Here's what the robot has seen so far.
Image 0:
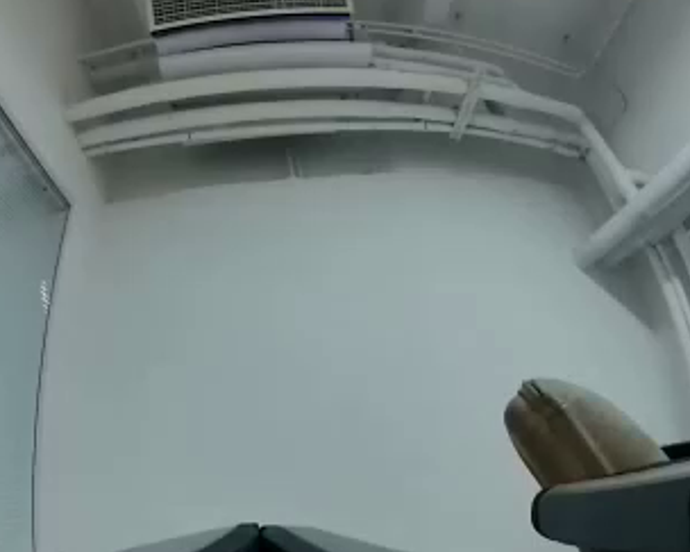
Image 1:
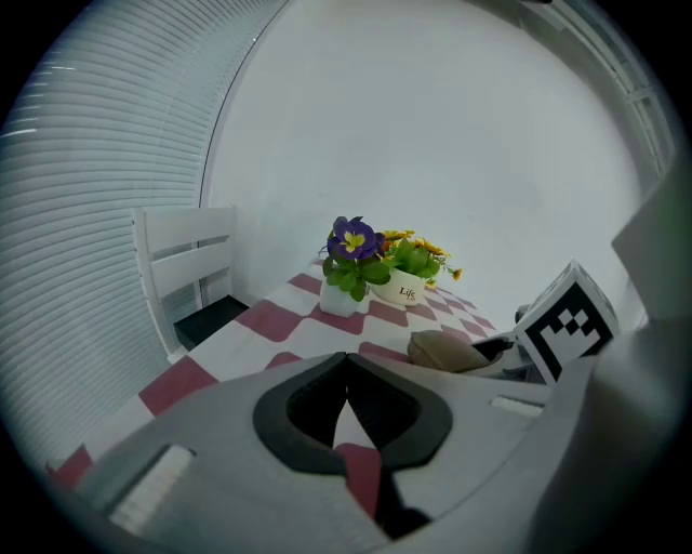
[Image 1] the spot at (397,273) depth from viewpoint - 1.1 ft.
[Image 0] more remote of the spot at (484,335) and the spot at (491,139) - The spot at (491,139).
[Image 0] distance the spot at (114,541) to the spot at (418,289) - 5.7 ft.
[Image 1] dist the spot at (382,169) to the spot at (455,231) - 1.2 ft.
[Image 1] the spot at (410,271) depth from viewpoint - 1.2 ft.
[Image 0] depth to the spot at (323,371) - 4.5 ft.
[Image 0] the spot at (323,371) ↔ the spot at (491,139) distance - 6.9 ft.
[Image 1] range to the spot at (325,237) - 2.1 ft.
